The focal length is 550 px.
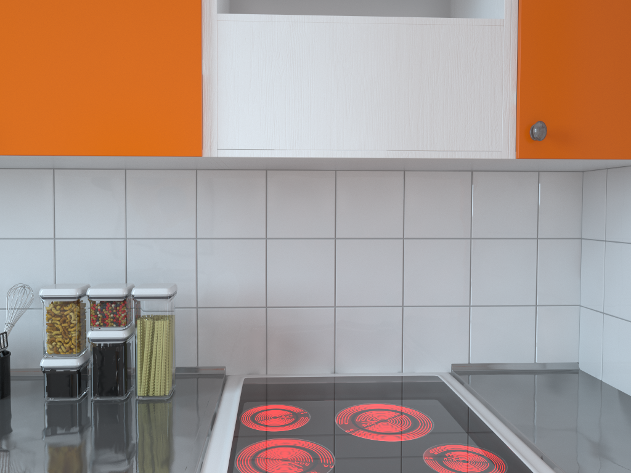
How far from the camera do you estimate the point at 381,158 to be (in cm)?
114

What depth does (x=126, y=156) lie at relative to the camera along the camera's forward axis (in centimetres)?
110

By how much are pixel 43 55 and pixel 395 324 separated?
3.49 feet

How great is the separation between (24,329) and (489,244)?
1.28 m

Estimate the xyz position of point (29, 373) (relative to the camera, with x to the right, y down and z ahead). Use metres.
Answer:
(-0.72, 0.38, 1.45)

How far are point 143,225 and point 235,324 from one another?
36 centimetres

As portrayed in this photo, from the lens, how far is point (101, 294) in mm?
1245

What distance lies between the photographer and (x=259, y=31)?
1.11m

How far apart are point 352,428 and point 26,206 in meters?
1.01

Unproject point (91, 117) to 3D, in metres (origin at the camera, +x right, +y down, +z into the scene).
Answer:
(-0.41, -0.22, 1.09)

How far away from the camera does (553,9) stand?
1122 mm

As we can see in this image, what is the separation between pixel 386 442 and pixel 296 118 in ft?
2.17

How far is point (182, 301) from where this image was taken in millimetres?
1469

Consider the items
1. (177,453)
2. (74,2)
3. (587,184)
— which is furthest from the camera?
(587,184)

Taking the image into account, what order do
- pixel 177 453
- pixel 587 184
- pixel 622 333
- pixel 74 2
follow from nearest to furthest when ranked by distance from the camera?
pixel 177 453 → pixel 74 2 → pixel 622 333 → pixel 587 184

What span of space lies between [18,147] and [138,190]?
15.5 inches

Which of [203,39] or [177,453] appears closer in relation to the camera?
[177,453]

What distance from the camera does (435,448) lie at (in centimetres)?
101

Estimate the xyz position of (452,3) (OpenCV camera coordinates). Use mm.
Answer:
(409, -605, 1455)

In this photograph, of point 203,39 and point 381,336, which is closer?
point 203,39

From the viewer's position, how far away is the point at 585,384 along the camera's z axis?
1388 millimetres

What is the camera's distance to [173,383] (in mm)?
1311

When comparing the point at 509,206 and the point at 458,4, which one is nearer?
the point at 458,4
